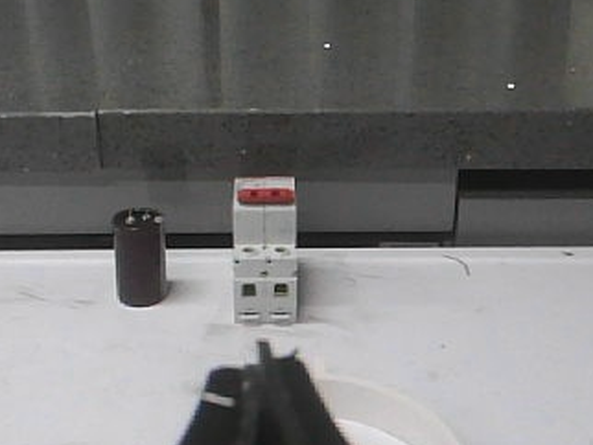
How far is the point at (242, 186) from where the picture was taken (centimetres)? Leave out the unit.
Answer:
51.5
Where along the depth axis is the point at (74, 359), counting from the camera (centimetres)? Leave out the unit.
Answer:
47.7
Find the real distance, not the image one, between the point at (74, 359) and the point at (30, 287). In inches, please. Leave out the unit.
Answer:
3.5
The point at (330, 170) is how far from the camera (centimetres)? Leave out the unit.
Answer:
57.2
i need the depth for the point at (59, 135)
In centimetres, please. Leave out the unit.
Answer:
55.0
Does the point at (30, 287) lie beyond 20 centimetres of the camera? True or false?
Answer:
true
